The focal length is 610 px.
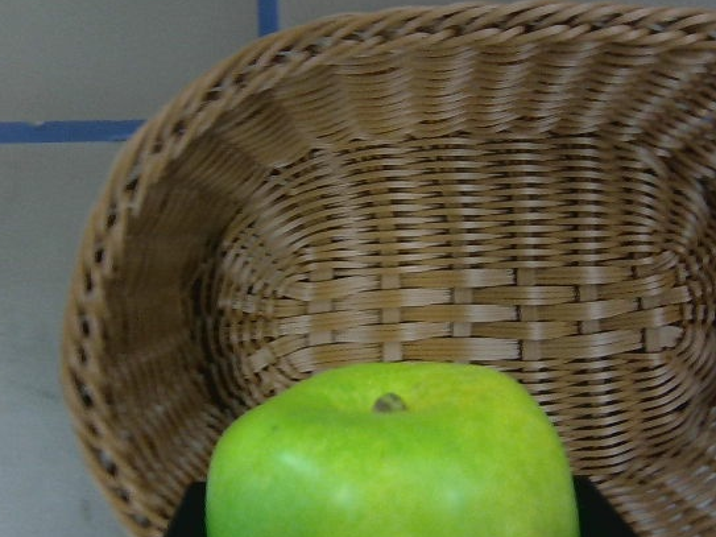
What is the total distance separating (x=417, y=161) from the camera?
295 millimetres

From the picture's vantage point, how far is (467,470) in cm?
12.2

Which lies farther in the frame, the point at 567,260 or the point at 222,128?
the point at 567,260

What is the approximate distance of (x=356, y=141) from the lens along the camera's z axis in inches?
11.38

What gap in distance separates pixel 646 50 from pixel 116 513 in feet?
0.894

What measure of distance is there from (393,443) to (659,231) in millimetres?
238

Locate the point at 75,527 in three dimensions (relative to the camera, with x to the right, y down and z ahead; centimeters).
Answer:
(-13.4, 12.3, 28.5)

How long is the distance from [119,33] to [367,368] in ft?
0.698

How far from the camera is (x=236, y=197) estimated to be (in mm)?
280

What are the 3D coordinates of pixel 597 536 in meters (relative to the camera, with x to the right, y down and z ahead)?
(0.048, 0.054, 0.124)

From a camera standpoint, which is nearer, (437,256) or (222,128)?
(222,128)

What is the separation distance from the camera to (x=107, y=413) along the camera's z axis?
222 millimetres

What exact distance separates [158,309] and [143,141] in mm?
74

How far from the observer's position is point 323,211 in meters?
0.288

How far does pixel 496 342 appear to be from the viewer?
0.299m

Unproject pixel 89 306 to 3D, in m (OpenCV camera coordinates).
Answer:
(-0.098, 0.014, 0.220)

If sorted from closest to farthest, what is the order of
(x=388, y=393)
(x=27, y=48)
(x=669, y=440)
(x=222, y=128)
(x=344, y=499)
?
(x=344, y=499)
(x=388, y=393)
(x=222, y=128)
(x=27, y=48)
(x=669, y=440)

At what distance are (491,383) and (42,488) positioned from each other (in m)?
0.236

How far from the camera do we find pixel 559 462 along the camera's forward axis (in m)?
0.137

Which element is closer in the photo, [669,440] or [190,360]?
[190,360]

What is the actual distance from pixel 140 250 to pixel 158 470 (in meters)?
0.086

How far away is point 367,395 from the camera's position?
0.494 feet

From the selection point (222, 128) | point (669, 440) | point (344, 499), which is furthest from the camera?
point (669, 440)
